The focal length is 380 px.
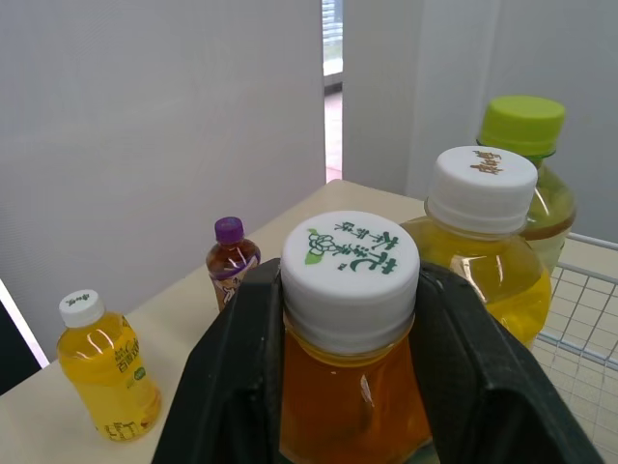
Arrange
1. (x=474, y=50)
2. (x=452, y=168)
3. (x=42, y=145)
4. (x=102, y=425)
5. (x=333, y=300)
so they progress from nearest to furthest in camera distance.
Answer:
(x=333, y=300), (x=452, y=168), (x=102, y=425), (x=42, y=145), (x=474, y=50)

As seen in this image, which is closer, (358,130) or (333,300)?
(333,300)

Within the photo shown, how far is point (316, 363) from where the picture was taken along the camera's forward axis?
0.086 m

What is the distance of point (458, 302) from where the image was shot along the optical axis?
72 millimetres

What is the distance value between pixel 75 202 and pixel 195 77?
259 mm

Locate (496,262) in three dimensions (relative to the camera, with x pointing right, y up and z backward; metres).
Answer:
(0.053, -0.008, -0.106)

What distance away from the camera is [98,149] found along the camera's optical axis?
20.81 inches

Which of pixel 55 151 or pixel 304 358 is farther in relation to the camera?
pixel 55 151

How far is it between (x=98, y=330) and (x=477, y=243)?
305mm

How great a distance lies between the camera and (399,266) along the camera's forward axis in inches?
3.09

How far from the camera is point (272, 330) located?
6.7 centimetres

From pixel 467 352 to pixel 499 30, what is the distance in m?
0.861

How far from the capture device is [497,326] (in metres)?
0.065

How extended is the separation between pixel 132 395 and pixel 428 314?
0.337 meters

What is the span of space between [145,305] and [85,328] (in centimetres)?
22.6

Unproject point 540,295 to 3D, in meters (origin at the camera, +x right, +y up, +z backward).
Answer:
(0.070, -0.019, -0.114)

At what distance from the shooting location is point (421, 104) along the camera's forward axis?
31.17 inches

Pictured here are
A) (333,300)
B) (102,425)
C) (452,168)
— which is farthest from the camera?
(102,425)

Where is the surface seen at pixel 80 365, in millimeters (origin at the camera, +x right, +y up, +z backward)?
(-183, -106, -301)

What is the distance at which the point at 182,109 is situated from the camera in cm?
59.4

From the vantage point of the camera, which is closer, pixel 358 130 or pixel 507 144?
pixel 507 144

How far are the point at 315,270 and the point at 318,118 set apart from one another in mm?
798

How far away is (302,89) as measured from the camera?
77.7 centimetres
